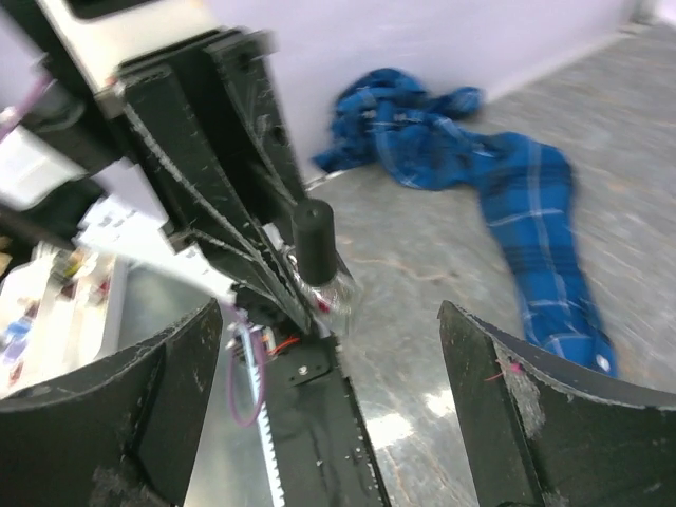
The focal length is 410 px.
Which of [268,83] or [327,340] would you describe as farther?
[327,340]

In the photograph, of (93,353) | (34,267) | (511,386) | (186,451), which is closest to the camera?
(511,386)

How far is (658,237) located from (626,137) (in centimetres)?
17.5

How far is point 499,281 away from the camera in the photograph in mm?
546

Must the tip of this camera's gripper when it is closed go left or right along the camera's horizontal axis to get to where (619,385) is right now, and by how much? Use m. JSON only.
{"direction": "right", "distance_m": 0.056}

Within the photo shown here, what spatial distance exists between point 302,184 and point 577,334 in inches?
15.34

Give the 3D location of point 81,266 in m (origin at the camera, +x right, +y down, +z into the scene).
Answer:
(-0.479, 0.023, 0.771)

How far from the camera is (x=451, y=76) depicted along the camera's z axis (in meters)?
0.749

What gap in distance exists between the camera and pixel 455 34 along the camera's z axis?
2.261ft

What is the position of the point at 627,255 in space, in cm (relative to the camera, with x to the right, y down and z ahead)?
(36.4, 0.1, 51.0)

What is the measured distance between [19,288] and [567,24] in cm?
114.3

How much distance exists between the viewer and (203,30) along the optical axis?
17.7 cm

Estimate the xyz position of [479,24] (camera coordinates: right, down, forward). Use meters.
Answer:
(0.239, -0.385, 0.686)

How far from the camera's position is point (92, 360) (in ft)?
2.186

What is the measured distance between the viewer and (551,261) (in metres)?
0.500

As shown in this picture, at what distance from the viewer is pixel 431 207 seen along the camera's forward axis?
0.646 meters

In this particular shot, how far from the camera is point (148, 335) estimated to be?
0.697m

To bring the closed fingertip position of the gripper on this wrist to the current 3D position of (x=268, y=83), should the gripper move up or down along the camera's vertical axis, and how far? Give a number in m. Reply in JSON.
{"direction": "up", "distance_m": 0.094}

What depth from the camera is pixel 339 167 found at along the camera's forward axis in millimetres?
765

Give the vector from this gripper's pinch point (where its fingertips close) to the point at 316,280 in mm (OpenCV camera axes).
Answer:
(-5, -11, 5)

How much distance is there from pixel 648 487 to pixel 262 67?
0.581ft

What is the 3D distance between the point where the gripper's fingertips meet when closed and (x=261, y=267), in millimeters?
44

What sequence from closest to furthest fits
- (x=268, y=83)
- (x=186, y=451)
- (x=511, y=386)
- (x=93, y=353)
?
(x=511, y=386), (x=186, y=451), (x=268, y=83), (x=93, y=353)

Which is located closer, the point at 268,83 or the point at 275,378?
the point at 268,83

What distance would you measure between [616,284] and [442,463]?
11.77 inches

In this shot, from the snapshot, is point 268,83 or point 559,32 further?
point 559,32

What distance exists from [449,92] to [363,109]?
215 mm
